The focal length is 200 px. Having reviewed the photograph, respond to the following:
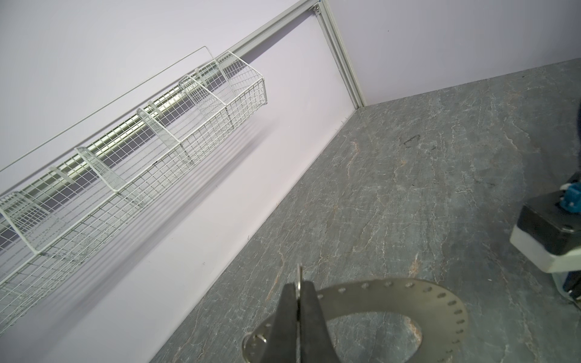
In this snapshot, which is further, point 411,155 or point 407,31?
point 407,31

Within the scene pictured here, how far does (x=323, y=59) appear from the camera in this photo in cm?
75.5

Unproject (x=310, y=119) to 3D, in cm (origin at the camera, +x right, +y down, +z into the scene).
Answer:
(5.9, -20.1, 73.8)

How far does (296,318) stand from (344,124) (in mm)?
791

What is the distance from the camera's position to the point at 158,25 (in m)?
0.448

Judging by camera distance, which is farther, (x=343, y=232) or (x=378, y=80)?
(x=378, y=80)

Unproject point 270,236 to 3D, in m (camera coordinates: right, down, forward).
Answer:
(-0.062, 0.143, 0.544)

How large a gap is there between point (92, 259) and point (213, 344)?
0.302 metres

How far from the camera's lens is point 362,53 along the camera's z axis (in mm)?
732

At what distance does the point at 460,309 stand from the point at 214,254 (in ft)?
1.871

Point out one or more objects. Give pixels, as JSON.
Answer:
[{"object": "keyring", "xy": [440, 302]}]

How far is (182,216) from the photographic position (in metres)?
0.522

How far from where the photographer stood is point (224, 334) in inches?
15.87

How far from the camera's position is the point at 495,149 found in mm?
363

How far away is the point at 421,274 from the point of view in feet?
0.954

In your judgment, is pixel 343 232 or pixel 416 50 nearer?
pixel 343 232

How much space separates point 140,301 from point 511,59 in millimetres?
1051

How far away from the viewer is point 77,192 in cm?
39.9
